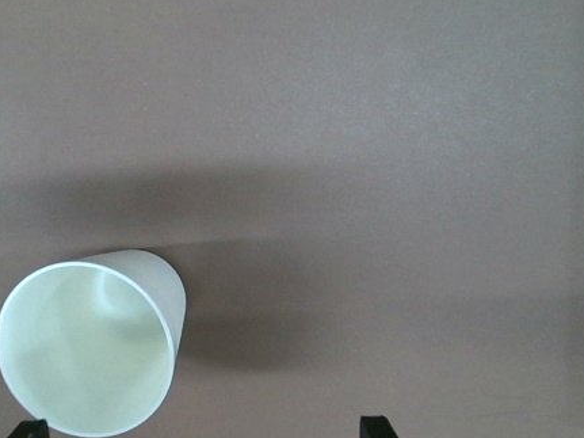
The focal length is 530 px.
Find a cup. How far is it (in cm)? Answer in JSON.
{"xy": [90, 327], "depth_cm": 27.4}
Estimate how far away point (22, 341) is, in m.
0.230
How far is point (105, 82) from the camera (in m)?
0.270
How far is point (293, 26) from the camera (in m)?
0.256
